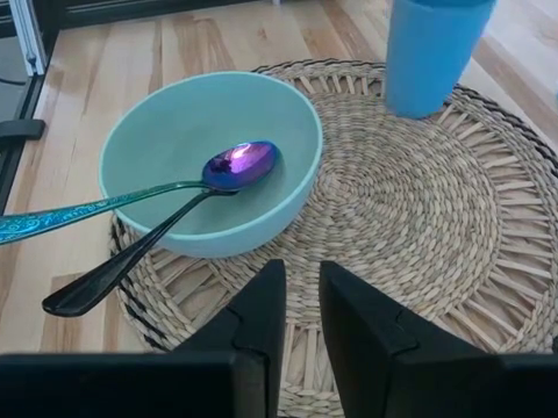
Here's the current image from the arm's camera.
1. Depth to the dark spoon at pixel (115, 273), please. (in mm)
168 millimeters.
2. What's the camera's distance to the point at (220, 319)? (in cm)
6.8 centimeters from the camera.
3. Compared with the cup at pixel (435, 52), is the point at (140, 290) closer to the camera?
yes
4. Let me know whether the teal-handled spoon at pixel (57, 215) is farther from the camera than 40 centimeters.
no
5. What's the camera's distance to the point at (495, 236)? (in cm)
Roughly 28.6 centimeters.
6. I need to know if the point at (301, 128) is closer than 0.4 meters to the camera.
yes
